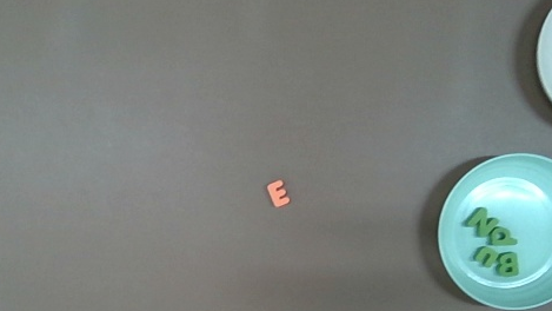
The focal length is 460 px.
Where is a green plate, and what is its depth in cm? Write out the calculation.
Location: (537, 200)
Edges: (517, 154), (517, 309)
Apparent size = 309 - 154 = 155 px
True size ≈ 19.6 cm
Depth = focal length × true size / apparent size = 460 × 19.6 / 155 = 58.2 cm
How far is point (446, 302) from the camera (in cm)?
60.3
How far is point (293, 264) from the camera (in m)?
0.605
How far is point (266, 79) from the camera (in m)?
0.593
